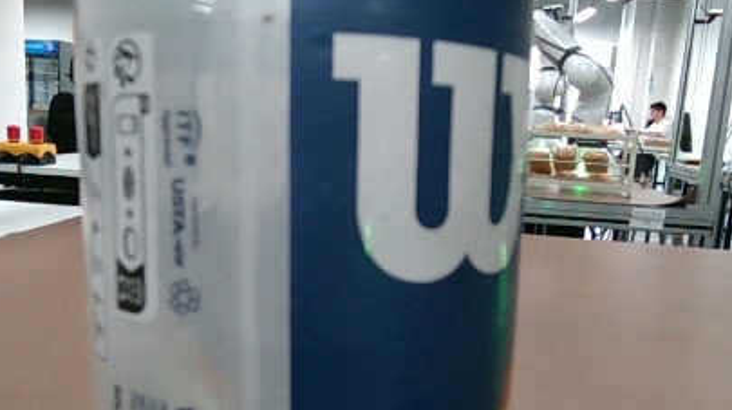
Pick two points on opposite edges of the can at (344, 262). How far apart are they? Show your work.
Real size ≈ 6.2 cm
Opposite edges: (87, 262), (517, 262)
Size in pixels = 517 − 87 = 430 px
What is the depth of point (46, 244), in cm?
87.6
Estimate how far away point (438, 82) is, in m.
0.09
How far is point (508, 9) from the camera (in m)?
0.09
